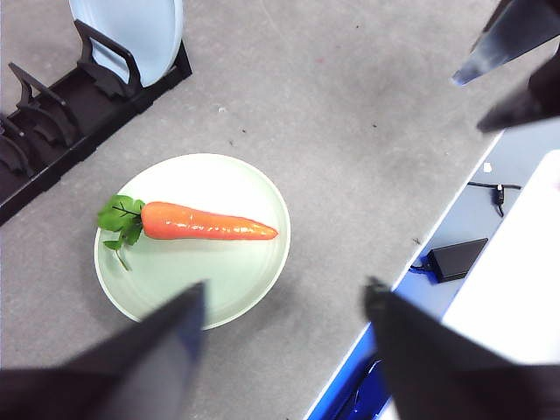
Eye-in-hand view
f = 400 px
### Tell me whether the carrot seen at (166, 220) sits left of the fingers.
Yes.

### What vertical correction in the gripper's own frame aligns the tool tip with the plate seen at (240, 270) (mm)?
132 down

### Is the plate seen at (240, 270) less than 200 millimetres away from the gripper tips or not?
No.

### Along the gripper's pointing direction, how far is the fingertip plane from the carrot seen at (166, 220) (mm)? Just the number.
262

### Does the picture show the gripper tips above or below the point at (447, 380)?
Above.

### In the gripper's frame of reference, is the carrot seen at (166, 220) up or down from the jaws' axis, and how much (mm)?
81 down

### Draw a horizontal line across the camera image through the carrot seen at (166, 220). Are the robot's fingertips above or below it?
Below.

